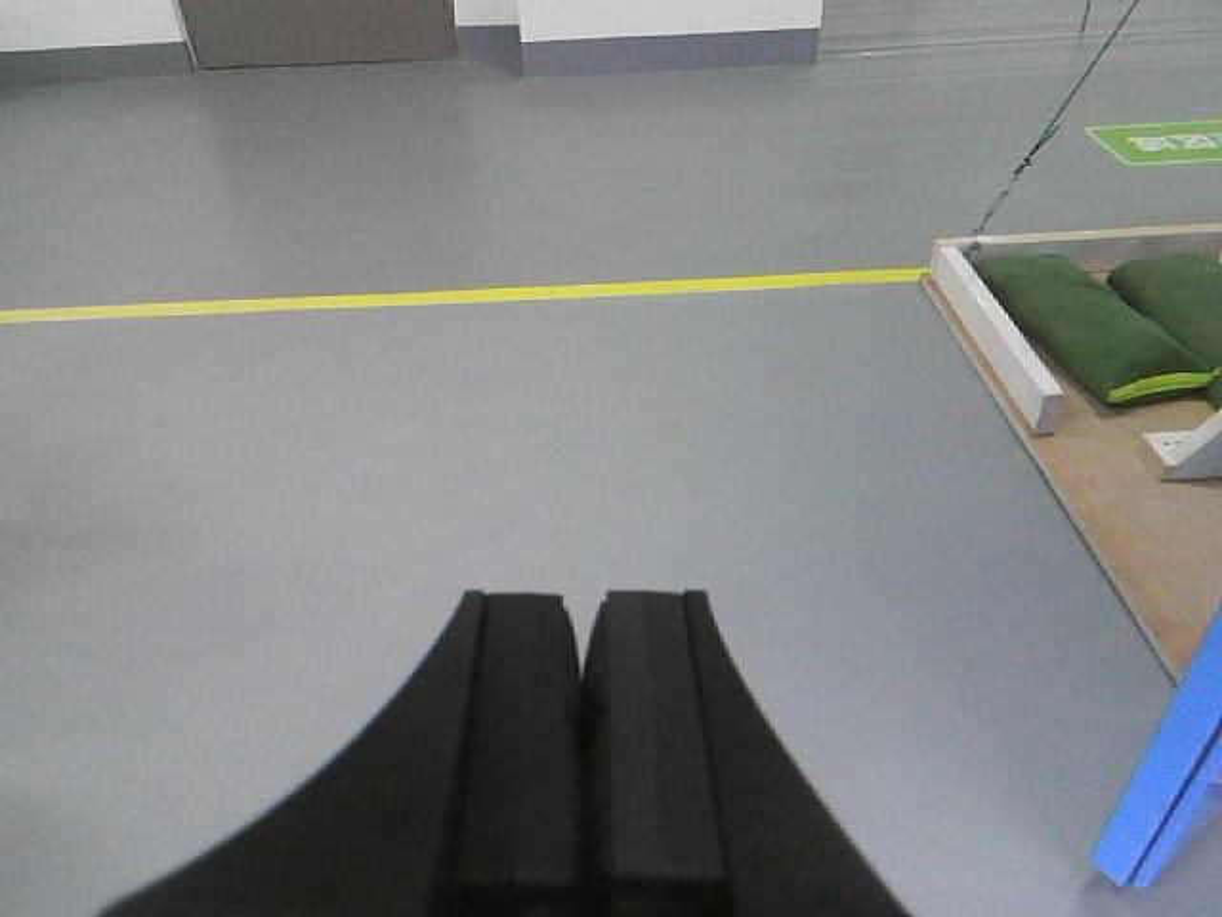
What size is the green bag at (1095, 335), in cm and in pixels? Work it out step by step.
Physical size ≈ 41.4 cm
Edge pixels: (993, 257), (1173, 396)
Apparent size = √((1173 - 993)² + (396 - 257)²) = 227 px
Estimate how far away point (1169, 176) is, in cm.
228.4
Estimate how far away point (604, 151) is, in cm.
258.7
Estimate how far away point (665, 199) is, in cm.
232.0
